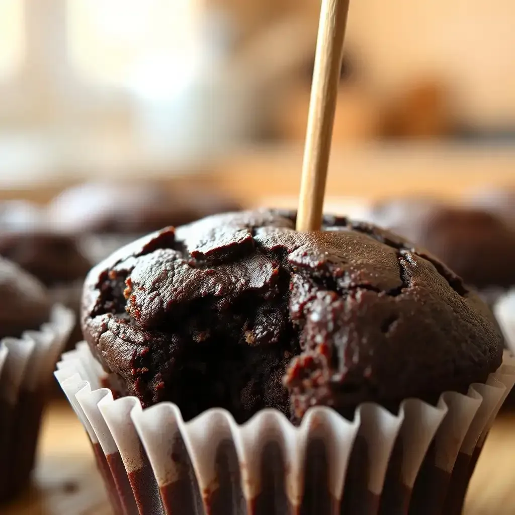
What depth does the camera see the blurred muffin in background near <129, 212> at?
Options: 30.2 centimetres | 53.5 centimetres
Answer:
30.2 centimetres
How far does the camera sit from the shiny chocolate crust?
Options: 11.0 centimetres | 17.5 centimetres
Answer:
17.5 centimetres
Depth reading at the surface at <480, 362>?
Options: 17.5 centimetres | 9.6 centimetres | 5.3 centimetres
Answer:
17.5 centimetres
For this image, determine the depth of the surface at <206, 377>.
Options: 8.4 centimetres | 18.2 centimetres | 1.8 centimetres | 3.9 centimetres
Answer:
18.2 centimetres
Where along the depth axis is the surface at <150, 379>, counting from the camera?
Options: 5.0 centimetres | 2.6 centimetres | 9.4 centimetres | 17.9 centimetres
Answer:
17.9 centimetres
